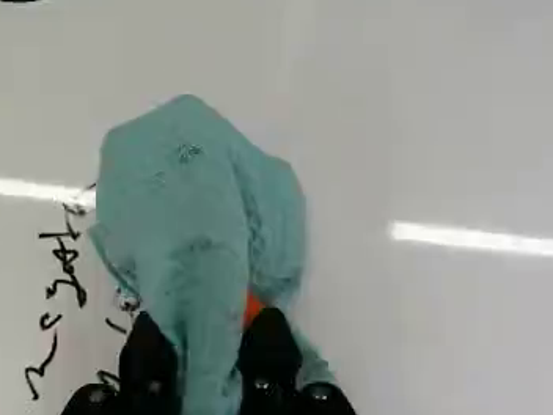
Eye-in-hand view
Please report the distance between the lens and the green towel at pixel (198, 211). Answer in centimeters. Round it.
The green towel at pixel (198, 211) appears at a camera distance of 14 cm.

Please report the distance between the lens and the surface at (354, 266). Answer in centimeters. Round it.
The surface at (354, 266) appears at a camera distance of 22 cm.

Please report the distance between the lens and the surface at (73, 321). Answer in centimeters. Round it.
The surface at (73, 321) appears at a camera distance of 18 cm.

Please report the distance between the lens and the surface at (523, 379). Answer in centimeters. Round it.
The surface at (523, 379) appears at a camera distance of 21 cm.

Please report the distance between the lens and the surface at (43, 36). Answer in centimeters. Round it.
The surface at (43, 36) appears at a camera distance of 26 cm.

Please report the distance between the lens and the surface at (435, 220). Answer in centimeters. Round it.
The surface at (435, 220) appears at a camera distance of 24 cm.

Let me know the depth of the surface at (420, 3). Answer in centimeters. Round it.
The z-distance from the camera to the surface at (420, 3) is 31 cm.

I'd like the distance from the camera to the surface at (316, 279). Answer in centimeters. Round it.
The surface at (316, 279) lies at roughly 21 cm from the camera.

